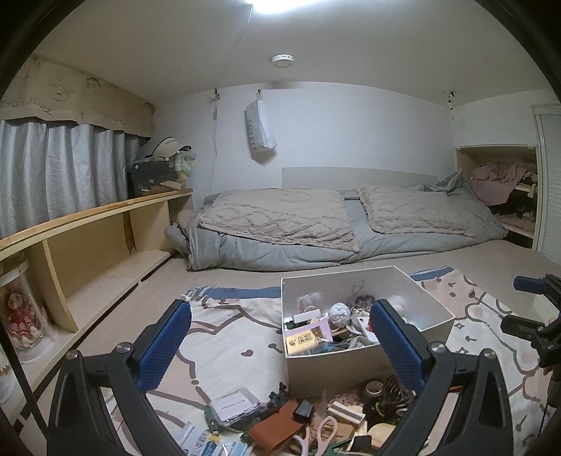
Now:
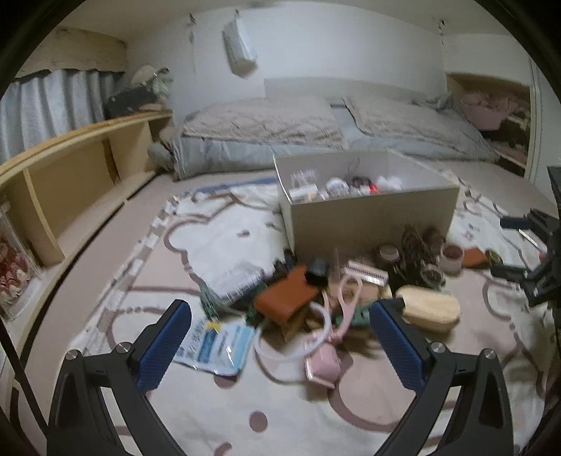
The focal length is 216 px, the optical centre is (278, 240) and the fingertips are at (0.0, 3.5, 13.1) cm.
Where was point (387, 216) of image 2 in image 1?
[377, 359]
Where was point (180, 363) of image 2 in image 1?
out of view
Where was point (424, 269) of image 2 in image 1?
[400, 410]
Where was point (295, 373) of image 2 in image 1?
out of view
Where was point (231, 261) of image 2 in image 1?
[233, 380]
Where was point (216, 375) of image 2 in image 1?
out of view
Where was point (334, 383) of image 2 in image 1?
out of view
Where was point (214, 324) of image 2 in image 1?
[214, 437]
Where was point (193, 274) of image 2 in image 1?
[199, 388]
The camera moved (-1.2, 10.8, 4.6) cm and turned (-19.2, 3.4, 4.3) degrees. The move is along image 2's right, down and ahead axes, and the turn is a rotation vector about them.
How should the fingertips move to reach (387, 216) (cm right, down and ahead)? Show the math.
Same point in image 1: (377, 359)
Lens distortion: too large to triangulate
Depth by eye ≈ 27.5 cm
Right of the camera ≈ 15.4 cm
Down from the camera ≈ -3.4 cm
Offset = (right, down, depth) - fingertips = (15.4, -3.4, 27.5) - (0.0, 3.5, 13.1) = (15.4, -6.9, 14.4) cm
Between the fingers? no
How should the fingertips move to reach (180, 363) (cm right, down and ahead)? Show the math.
Same point in image 1: out of view, so can't triangulate
Depth by eye ≈ 18.6 cm
Right of the camera ≈ -10.5 cm
Down from the camera ≈ 13.1 cm
Offset = (right, down, depth) - fingertips = (-10.5, 13.1, 18.6) - (0.0, 3.5, 13.1) = (-10.5, 9.6, 5.5) cm
Between the fingers? no
